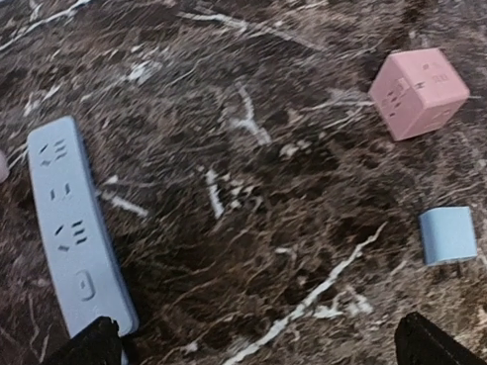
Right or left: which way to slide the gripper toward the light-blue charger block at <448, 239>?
right
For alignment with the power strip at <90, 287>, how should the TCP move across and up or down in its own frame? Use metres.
0.107 to the left, then 0.062 down
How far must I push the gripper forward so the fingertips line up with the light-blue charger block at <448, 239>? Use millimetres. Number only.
119
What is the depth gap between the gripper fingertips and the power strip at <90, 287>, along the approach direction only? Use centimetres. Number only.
7.5
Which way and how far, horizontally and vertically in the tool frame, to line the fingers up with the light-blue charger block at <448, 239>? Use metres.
0.144 to the right, then 0.060 down
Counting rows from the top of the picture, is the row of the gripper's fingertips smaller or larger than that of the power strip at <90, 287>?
larger
